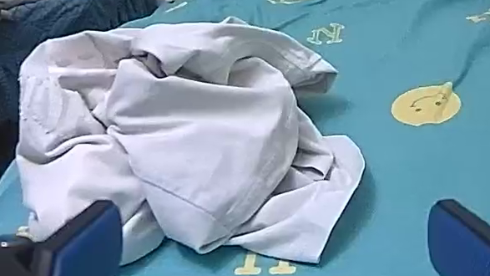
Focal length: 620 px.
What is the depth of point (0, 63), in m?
1.103
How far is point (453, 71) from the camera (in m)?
0.615
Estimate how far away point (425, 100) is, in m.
0.573
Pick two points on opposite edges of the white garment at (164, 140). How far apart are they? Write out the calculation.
Actual size ≈ 26.8 cm
Edge pixels: (19, 141), (350, 139)
Size in pixels = √((350 − 19)² + (141 − 139)²) = 331 px
